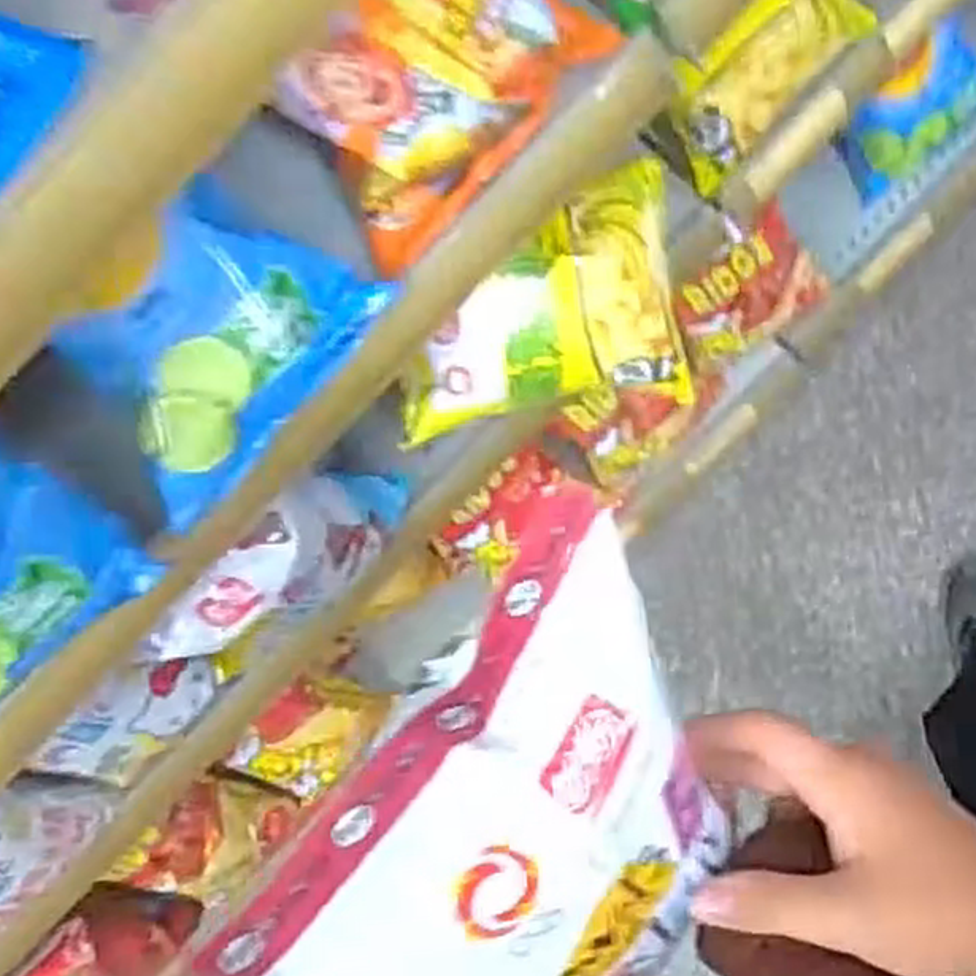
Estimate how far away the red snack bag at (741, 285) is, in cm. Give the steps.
Edges: (683, 332), (808, 250)
Real size ≈ 13.8 cm
Apparent size = sqrt((808 - 683)^2 + (332 - 250)^2) = 149 px
Focal length ≈ 1160 px
Distance from the camera = focal length * real size / apparent size = 1160 * 13.8 / 149 = 107.4 cm
